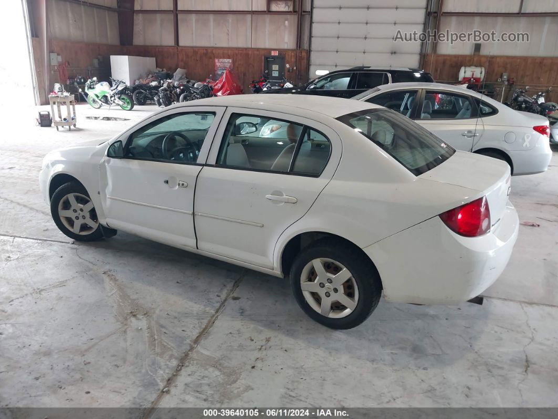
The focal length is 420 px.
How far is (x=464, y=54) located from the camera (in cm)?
1719

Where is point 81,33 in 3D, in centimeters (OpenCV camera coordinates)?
(-874, -775, 1841)

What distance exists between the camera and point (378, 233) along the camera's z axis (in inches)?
97.0

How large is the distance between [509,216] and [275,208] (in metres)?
1.60

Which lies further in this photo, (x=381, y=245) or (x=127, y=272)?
(x=127, y=272)

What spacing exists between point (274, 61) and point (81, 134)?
11.4 metres

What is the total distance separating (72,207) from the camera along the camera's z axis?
3.97 m

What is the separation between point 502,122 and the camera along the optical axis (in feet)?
18.5

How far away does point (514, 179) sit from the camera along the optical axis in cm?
699

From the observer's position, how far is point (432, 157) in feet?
9.56

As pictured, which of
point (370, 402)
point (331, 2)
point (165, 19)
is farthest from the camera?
point (165, 19)

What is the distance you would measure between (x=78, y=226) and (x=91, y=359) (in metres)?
1.87

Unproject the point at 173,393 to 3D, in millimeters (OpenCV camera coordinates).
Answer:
(-576, 1007, 2281)

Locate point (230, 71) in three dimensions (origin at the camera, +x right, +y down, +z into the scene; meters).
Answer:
(-2.34, -6.62, 19.97)

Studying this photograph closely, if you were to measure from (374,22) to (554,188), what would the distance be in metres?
12.8

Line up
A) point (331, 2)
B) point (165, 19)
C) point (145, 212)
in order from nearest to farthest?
1. point (145, 212)
2. point (331, 2)
3. point (165, 19)

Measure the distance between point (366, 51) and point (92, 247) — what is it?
15.9 meters

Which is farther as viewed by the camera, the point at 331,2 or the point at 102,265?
the point at 331,2

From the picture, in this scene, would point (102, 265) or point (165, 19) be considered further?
point (165, 19)

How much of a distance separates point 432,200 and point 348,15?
16.8m

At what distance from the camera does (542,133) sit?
5.58 meters

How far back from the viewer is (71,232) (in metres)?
4.09

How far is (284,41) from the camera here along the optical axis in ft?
63.1
